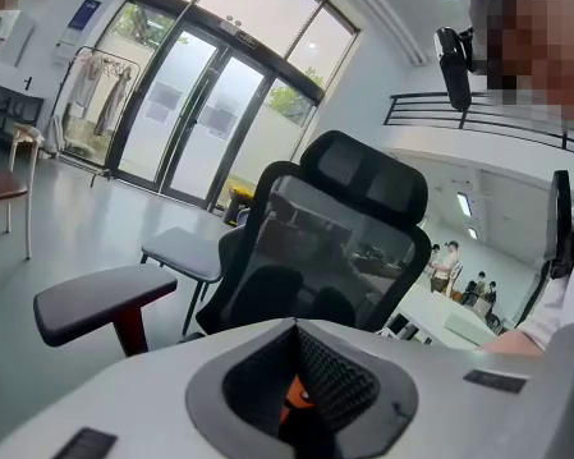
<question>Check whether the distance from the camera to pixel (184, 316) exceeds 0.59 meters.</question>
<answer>yes</answer>
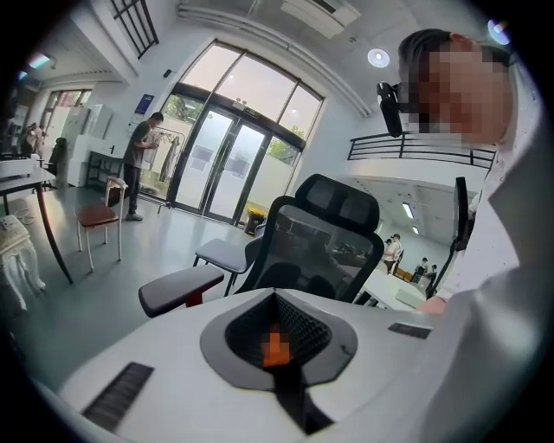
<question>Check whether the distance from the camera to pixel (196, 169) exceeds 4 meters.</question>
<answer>no</answer>
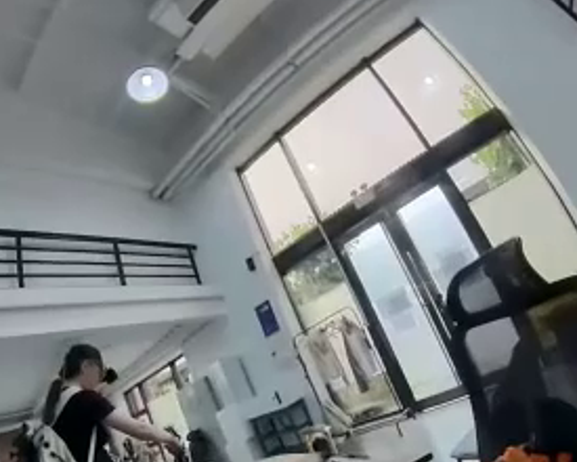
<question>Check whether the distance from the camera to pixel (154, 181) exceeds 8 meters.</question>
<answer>no</answer>
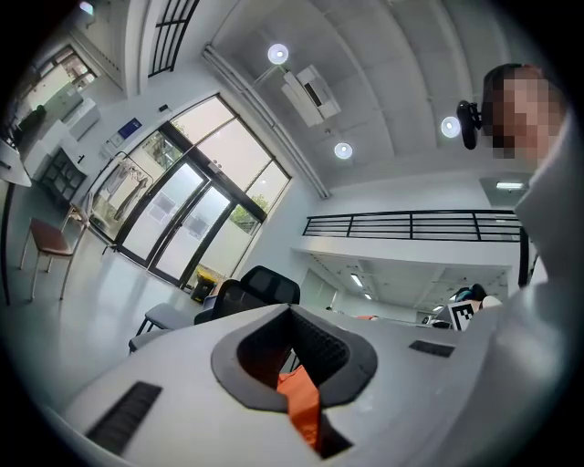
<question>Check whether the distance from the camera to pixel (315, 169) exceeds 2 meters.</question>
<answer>yes</answer>
